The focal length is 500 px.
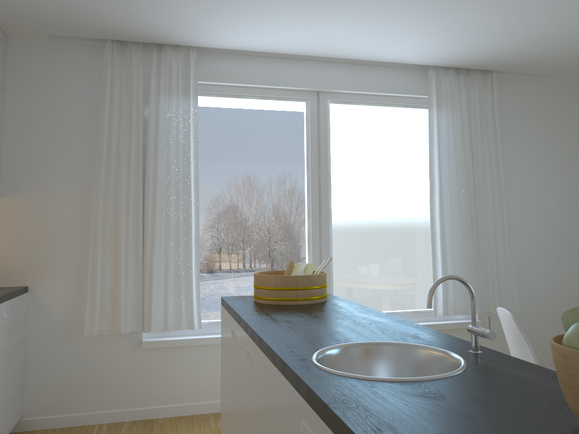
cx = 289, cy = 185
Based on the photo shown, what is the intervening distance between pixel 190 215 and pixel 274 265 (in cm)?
79

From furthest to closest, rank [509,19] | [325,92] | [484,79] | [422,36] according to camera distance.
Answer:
1. [484,79]
2. [325,92]
3. [422,36]
4. [509,19]

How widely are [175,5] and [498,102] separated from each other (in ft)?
9.54

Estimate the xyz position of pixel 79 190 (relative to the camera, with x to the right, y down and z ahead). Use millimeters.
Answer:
(-1495, 38, 3562)

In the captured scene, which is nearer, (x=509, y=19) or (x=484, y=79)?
(x=509, y=19)

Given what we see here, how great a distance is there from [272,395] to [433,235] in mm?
3015

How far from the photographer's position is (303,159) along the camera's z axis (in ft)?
13.4

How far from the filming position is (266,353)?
155 cm

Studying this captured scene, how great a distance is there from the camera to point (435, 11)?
3222mm

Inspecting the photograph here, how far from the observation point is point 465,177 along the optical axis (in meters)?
4.23

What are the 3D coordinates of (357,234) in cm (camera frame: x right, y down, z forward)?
(56, 40, 415)

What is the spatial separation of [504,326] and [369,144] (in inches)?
80.9

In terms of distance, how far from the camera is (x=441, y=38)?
366 centimetres

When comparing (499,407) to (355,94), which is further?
(355,94)

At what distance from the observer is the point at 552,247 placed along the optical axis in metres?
4.49

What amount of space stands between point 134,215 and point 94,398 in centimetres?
128

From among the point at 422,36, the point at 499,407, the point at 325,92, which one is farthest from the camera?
the point at 325,92

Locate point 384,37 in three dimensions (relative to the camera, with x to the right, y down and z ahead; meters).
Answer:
(0.69, -1.08, 3.64)

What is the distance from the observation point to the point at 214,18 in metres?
3.29

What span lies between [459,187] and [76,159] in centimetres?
304

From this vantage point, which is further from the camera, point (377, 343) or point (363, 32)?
point (363, 32)

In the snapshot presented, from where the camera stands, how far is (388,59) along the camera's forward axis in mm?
4101

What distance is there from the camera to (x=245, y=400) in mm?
1915
